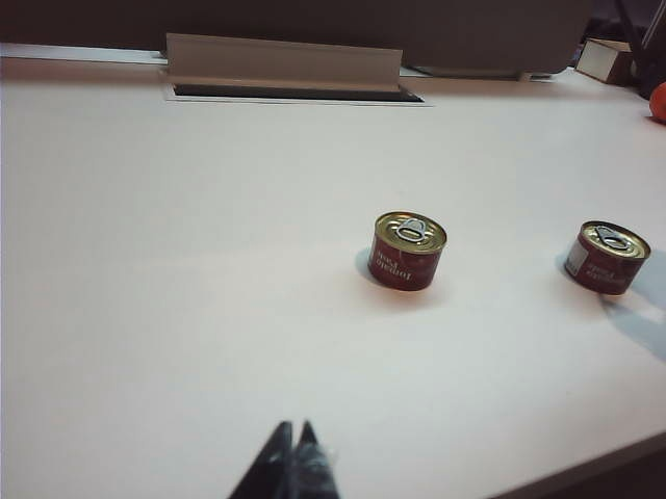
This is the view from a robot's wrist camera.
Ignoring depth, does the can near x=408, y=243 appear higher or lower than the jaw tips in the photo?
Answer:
In the photo, the can near x=408, y=243 appears higher than the jaw tips.
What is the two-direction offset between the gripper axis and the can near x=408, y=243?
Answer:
It's 5.4 cm to the right and 7.9 cm down.
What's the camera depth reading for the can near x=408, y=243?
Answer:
Around 33.5 cm.
